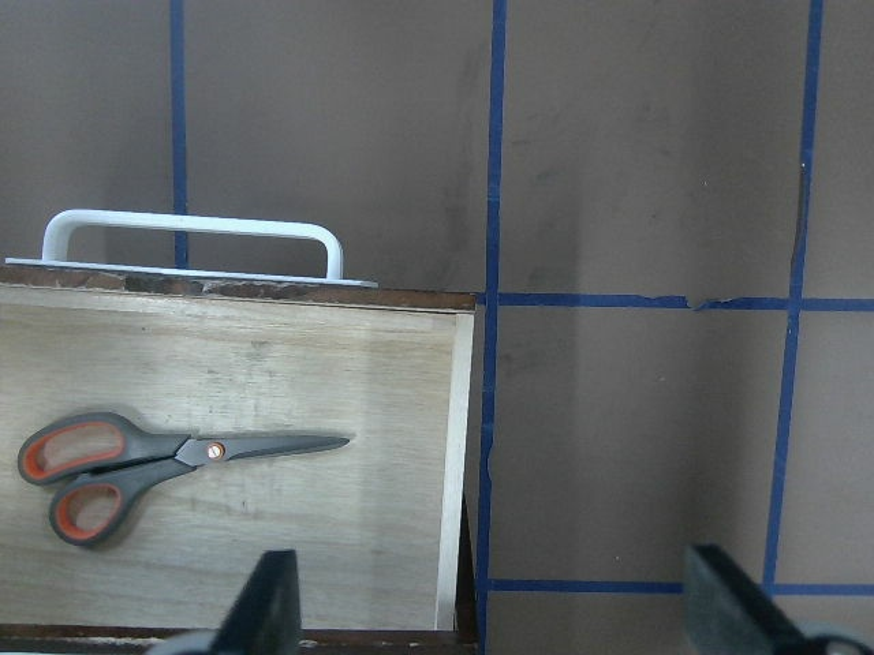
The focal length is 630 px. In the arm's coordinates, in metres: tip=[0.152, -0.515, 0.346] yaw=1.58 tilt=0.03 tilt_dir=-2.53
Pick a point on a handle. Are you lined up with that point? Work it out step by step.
Handle: at (77, 444)
Where the gripper would land: (468, 407)
Gap right in the picture ≈ -0.241 m
Gap up in the picture ≈ -0.024 m
Picture right, in the arm's axes = (cos(yaw), sin(yaw)) = (cos(1.58), sin(1.58)) = (-0.009, 1.000)
Picture up, in the arm's axes = (-sin(yaw), cos(yaw)) = (-1.000, -0.009)
Move = gap right × picture right + gap up × picture up = -0.241 × (-0.009, 1.000) + (-0.024) × (-1.000, -0.009) = (0.026, -0.241) m
Goal = tip + move = (0.152, -0.515) + (0.026, -0.241) = (0.178, -0.756) m
Length of the move = √(0.026² + (-0.241)²) = 0.242 m
Lined up (within 0.02 m)? 0.242 ≥ 0.02, so no
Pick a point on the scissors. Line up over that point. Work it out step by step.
Scissors: at (114, 460)
Where the gripper would land: (468, 407)
Gap right in the picture ≈ -0.216 m
Gap up in the picture ≈ -0.033 m
Picture right, in the arm's axes = (cos(yaw), sin(yaw)) = (cos(1.58), sin(1.58)) = (-0.009, 1.000)
Picture up, in the arm's axes = (-sin(yaw), cos(yaw)) = (-1.000, -0.009)
Move = gap right × picture right + gap up × picture up = -0.216 × (-0.009, 1.000) + (-0.033) × (-1.000, -0.009) = (0.035, -0.216) m
Goal = tip + move = (0.152, -0.515) + (0.035, -0.216) = (0.187, -0.731) m
Length of the move = √(0.035² + (-0.216)²) = 0.219 m
Already lined up (within 0.02 m)? 0.219 ≥ 0.02, so no
